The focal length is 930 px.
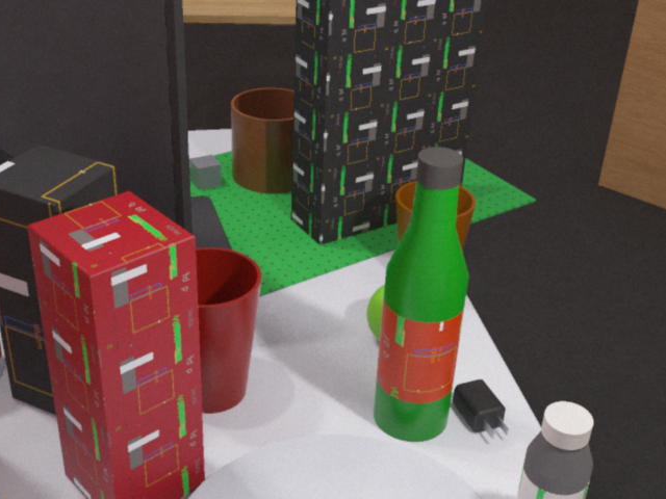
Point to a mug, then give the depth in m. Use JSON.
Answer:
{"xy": [262, 139], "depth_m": 1.008}

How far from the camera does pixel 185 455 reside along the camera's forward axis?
0.644 m

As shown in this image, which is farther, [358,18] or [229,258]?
[358,18]

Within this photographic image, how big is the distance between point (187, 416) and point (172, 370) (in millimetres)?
46

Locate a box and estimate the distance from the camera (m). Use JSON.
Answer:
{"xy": [122, 347], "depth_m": 0.560}

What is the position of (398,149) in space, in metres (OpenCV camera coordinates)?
(0.066, -0.102, 0.948)

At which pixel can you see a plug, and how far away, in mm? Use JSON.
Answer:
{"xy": [480, 406], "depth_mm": 723}

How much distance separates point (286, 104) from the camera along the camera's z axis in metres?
1.078

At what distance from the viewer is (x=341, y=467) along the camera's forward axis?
2.229 ft

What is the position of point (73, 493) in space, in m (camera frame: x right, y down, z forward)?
(-0.184, 0.173, 0.662)

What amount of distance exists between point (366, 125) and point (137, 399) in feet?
1.373

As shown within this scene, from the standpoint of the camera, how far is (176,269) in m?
0.563

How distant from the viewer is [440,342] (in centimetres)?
67.0

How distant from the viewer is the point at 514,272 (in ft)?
7.025

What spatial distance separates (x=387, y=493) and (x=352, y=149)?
37.1cm

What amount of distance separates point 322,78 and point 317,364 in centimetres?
26.6

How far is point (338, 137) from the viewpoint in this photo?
0.899 metres

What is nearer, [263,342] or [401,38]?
[263,342]

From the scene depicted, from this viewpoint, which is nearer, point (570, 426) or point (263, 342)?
point (570, 426)

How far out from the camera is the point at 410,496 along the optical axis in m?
0.660

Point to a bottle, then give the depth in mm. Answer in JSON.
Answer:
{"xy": [559, 455], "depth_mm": 579}
